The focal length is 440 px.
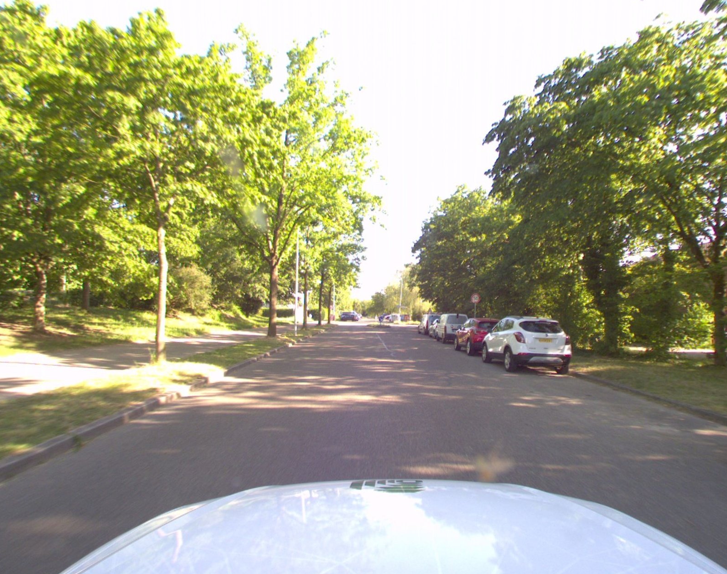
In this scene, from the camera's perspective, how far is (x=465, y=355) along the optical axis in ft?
58.1

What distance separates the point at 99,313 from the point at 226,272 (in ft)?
44.1

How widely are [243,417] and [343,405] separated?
1625 millimetres

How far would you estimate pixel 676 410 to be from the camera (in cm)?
758

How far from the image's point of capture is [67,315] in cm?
2330

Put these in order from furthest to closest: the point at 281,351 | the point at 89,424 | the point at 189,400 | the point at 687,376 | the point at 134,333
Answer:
the point at 134,333 → the point at 281,351 → the point at 687,376 → the point at 189,400 → the point at 89,424

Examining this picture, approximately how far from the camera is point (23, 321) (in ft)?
63.2

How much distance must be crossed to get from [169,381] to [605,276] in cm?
1493

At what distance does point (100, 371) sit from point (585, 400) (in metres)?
10.6

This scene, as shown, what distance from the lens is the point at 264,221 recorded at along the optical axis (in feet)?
79.1

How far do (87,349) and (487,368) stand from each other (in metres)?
13.1

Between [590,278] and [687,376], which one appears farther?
[590,278]

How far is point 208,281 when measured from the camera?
3148cm

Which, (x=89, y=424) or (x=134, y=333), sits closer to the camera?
(x=89, y=424)

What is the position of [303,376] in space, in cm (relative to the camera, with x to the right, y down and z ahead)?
(-150, 223, 1115)

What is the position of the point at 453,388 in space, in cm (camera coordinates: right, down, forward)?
(188, 210, 910)

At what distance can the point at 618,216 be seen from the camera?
14.5 meters

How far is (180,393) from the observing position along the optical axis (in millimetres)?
8491

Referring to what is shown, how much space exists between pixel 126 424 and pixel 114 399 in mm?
1160

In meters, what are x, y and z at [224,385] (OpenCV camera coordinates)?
(-3.01, 2.12, 9.70)

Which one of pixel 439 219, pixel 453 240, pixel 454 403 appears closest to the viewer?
pixel 454 403

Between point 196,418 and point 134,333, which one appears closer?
point 196,418

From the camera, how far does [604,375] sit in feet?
37.4
